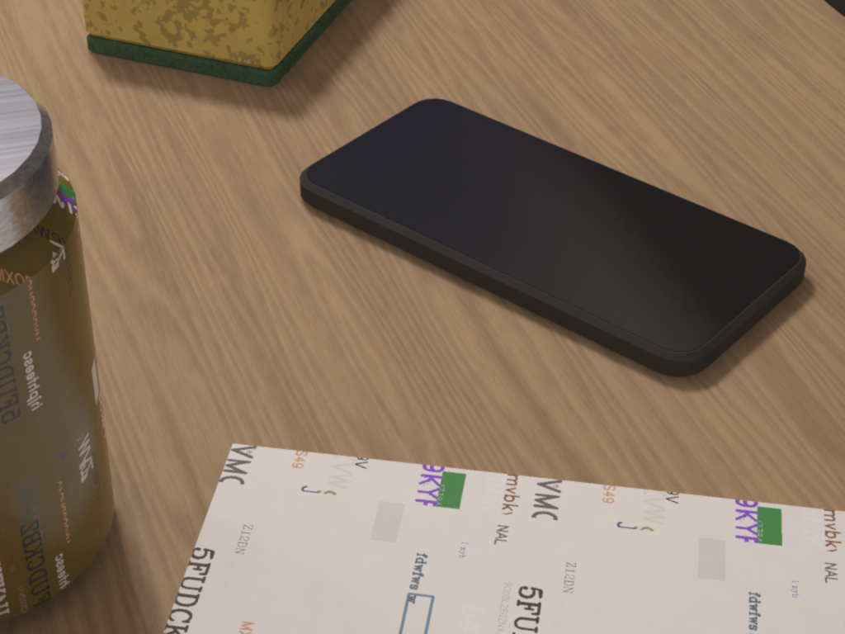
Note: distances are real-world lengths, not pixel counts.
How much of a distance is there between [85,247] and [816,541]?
0.224 m

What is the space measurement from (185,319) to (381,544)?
0.103m

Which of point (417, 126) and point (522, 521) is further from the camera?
point (417, 126)

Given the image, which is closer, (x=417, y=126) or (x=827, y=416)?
(x=827, y=416)

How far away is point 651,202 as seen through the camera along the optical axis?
0.508m

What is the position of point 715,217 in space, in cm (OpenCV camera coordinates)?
(8.5, -2.9, 50.3)

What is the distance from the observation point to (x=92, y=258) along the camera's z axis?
0.496 metres

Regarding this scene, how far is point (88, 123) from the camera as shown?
557mm

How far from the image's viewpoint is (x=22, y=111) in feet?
1.143

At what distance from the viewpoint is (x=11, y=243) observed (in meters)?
0.333

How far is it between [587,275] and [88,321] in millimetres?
160

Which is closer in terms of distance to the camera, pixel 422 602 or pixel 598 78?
pixel 422 602

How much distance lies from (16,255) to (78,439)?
0.168 feet

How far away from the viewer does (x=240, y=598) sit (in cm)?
39.0

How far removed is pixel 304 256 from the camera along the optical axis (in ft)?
1.635

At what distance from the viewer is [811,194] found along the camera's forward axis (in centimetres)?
52.9

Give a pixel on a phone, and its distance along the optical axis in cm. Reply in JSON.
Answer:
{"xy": [558, 234], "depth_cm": 49.4}

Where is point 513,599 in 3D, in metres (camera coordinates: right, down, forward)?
(0.021, 0.064, 0.391)
